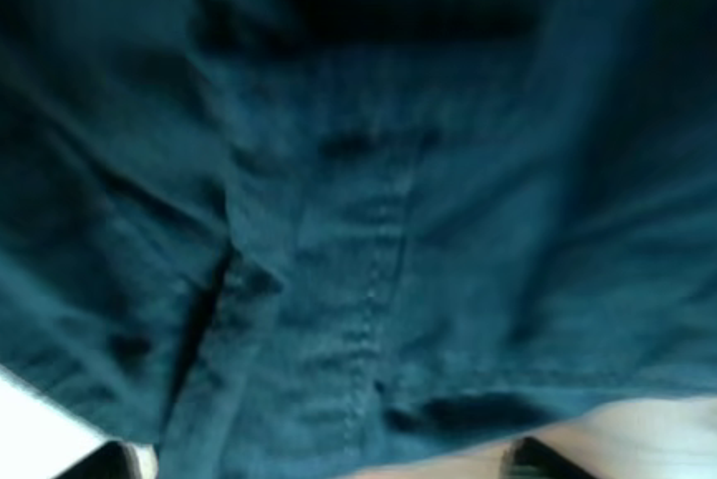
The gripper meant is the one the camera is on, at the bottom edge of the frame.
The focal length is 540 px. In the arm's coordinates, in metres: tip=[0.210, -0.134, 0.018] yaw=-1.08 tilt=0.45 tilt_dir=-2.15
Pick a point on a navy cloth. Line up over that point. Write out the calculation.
Navy cloth: at (341, 224)
Going straight down, the gripper lands at: (284, 324)
Gap right in the image ≈ 0.012 m
Gap up in the image ≈ 0.024 m
Image right, in the arm's axes = (cos(yaw), sin(yaw)) = (cos(-1.08), sin(-1.08)) = (0.471, -0.882)
Image up, in the arm's axes = (-sin(yaw), cos(yaw)) = (0.882, 0.471)
Move = gap right · image right + gap up · image up = 0.012 · (0.471, -0.882) + 0.024 · (0.882, 0.471) = (0.027, 0.001) m
Goal = tip + move = (0.210, -0.134) + (0.027, 0.001) = (0.237, -0.133) m
Length of the move = √(0.027² + 0.001²) = 0.027 m
Lined up before moving (within 0.02 m)? 0.027 ≥ 0.02, so no
